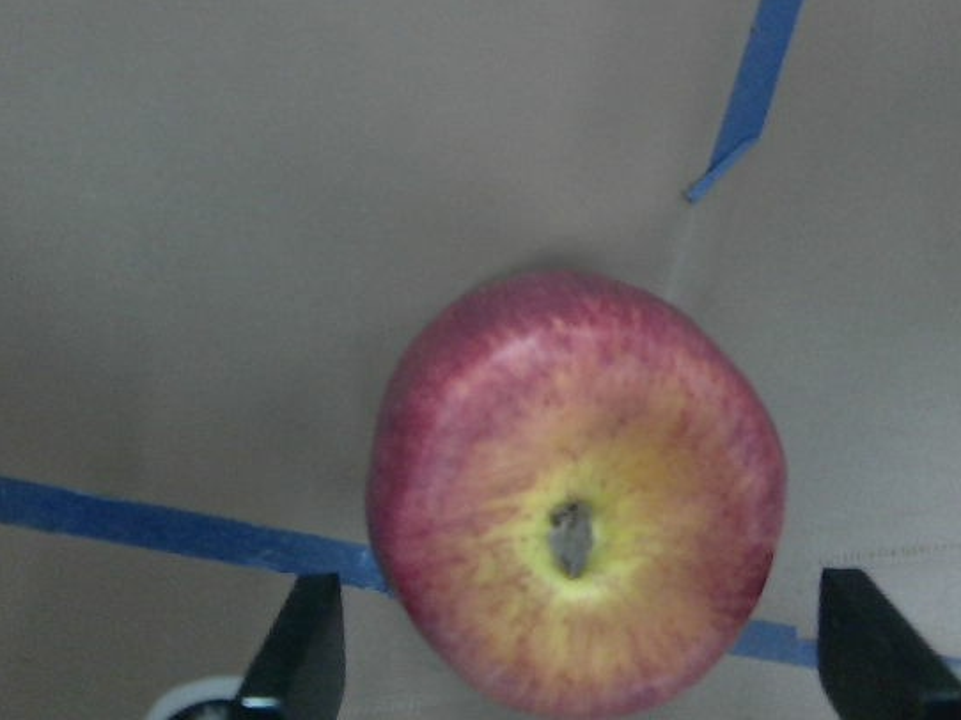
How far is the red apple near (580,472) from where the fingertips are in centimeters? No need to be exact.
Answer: 4 centimetres
